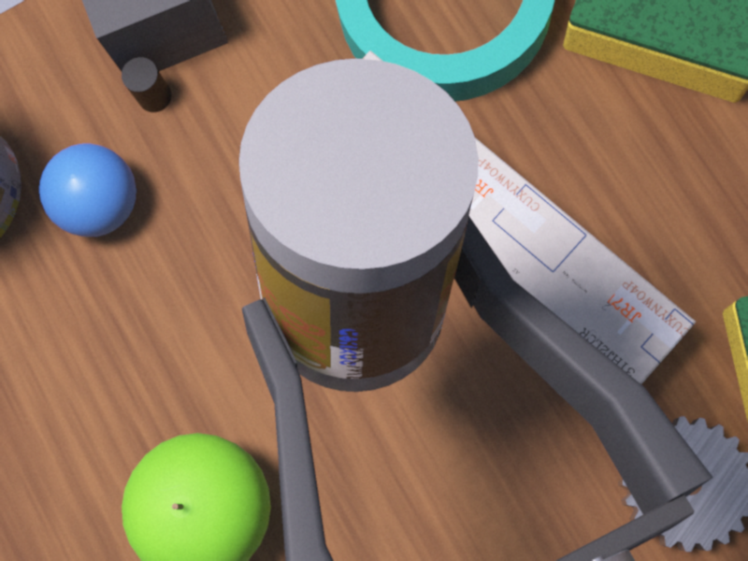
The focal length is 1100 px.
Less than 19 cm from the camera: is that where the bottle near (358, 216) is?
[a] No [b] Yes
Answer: [a]
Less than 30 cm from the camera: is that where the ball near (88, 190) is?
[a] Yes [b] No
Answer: [b]
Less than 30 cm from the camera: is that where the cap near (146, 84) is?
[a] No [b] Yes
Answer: [a]
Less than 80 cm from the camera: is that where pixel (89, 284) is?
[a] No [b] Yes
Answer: [b]
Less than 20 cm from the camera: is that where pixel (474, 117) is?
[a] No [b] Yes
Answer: [a]
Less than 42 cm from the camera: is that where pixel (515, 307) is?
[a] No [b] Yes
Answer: [b]
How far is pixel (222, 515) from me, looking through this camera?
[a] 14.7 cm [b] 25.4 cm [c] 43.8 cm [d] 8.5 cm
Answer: [c]
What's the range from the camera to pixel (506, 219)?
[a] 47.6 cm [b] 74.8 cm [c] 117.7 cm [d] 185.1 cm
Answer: [a]
